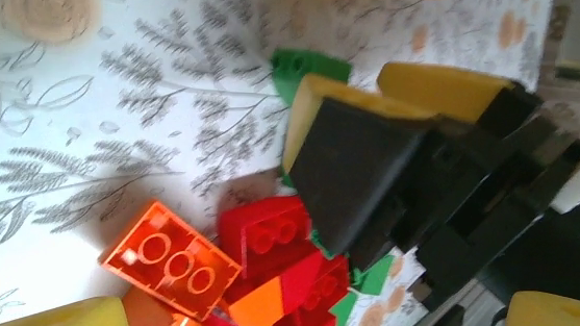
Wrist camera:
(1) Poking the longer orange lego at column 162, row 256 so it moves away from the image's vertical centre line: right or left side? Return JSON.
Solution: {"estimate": "right"}
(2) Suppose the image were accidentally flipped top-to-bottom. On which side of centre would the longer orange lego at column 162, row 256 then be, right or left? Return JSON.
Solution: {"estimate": "left"}
